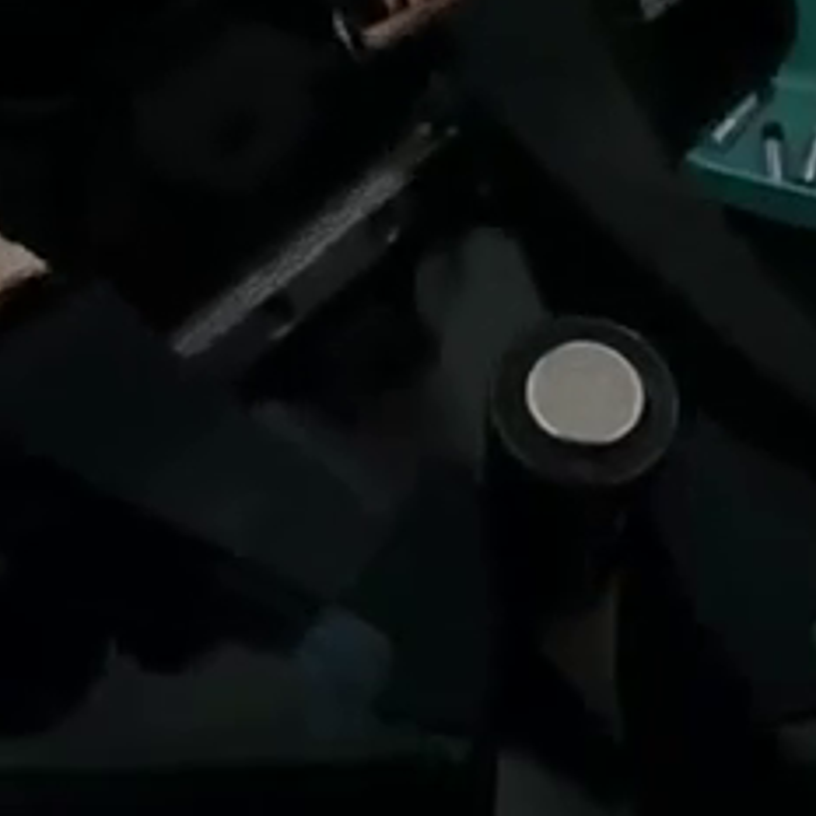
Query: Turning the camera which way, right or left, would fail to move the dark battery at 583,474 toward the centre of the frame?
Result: left
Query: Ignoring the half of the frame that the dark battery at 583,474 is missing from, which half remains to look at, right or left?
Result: right
